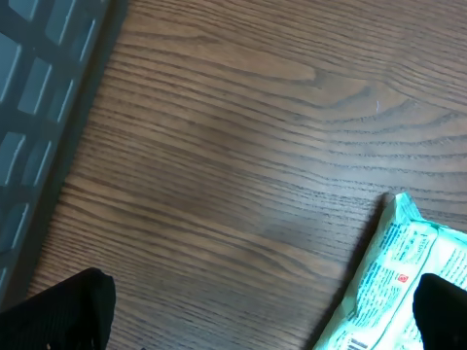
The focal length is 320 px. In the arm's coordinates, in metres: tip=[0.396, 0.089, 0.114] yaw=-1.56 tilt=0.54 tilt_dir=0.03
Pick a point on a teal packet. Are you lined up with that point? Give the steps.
Teal packet: at (416, 247)
Spot straight below the gripper: (261, 240)
Gap right in the picture ≈ 0.091 m
Gap up in the picture ≈ 0.001 m
Picture right, in the arm's axes = (cos(yaw), sin(yaw)) = (cos(-1.56), sin(-1.56)) = (0.011, -1.000)
Picture up, in the arm's axes = (-sin(yaw), cos(yaw)) = (1.000, 0.011)
Move = gap right × picture right + gap up × picture up = 0.091 × (0.011, -1.000) + 0.001 × (1.000, 0.011) = (0.002, -0.091) m
Target = tip + move = (0.396, 0.089) + (0.002, -0.091) = (0.398, -0.002) m
Distance to move = √(0.002² + (-0.091)²) = 0.091 m
Lined up (within 0.02 m)? 0.091 ≥ 0.02, so no
